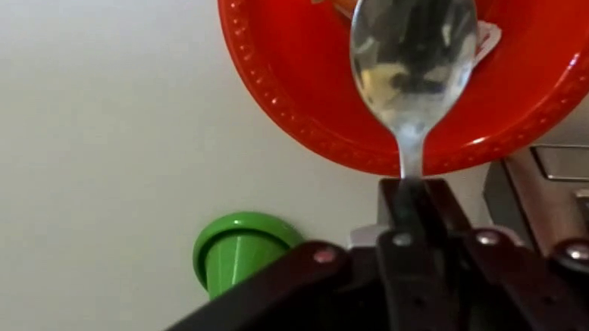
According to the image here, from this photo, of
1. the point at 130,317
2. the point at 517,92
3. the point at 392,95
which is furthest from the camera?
the point at 130,317

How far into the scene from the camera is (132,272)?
358mm

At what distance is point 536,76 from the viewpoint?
21.7cm

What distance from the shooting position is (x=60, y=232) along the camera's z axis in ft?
1.140

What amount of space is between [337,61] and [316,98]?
0.023 meters

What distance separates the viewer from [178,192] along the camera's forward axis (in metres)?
0.320

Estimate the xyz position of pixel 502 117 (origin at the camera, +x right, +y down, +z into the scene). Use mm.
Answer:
(85, -20, 223)

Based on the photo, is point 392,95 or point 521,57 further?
point 521,57

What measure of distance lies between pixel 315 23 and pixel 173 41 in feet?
0.246

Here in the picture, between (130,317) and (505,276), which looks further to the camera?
(130,317)

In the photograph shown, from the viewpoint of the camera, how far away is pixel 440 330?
0.090 meters

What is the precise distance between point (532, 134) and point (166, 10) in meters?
0.173

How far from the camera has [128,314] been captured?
0.380 m

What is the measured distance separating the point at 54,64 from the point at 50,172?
0.069 meters

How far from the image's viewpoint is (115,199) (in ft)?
1.077

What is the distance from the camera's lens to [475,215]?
0.991 ft

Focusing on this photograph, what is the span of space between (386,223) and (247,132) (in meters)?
0.155

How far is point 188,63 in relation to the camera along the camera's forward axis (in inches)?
10.88

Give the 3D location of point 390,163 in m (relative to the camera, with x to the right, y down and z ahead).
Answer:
(0.041, -0.001, 0.234)

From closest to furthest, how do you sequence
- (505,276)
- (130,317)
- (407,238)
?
(505,276) < (407,238) < (130,317)

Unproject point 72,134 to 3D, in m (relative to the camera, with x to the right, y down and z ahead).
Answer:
(-0.121, -0.017, 0.308)

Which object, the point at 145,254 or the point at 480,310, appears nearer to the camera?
the point at 480,310

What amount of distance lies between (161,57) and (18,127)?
3.81 inches
